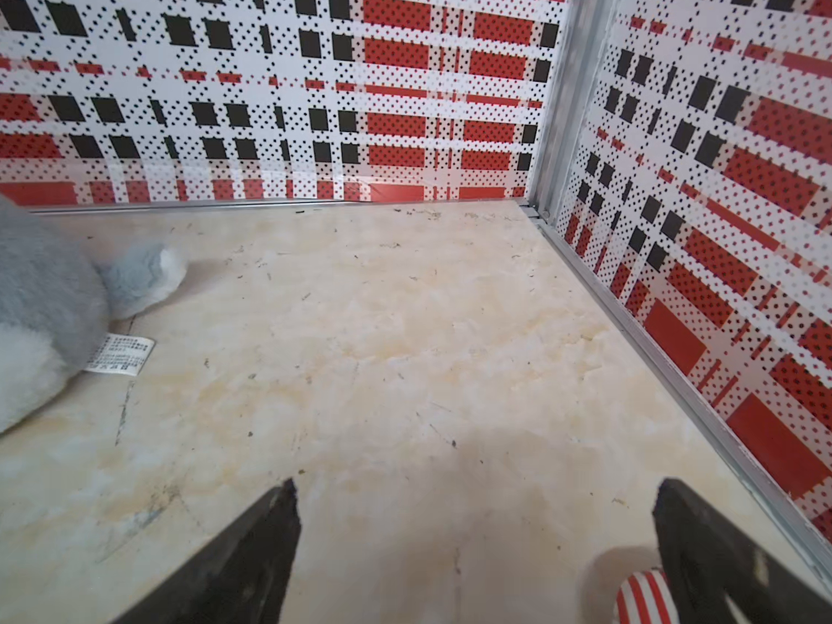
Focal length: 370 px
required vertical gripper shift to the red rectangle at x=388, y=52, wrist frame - Up by 13.5 cm.
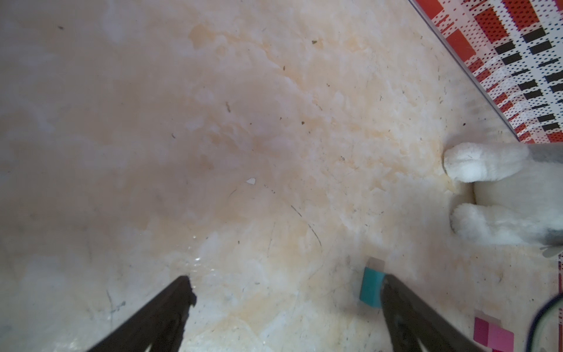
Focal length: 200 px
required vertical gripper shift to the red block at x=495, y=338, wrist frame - Down by 23.5 cm.
